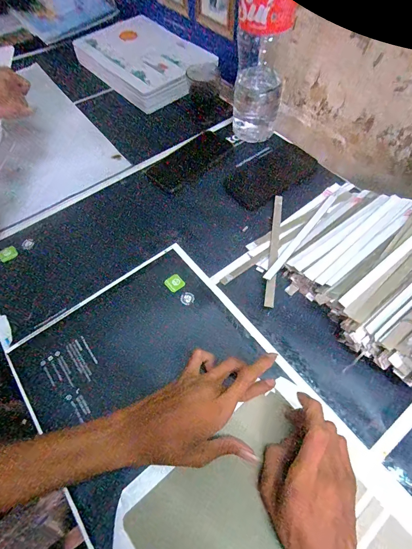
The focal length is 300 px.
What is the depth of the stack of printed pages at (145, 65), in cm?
72.2
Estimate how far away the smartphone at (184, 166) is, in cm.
57.6
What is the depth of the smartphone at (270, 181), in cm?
56.6
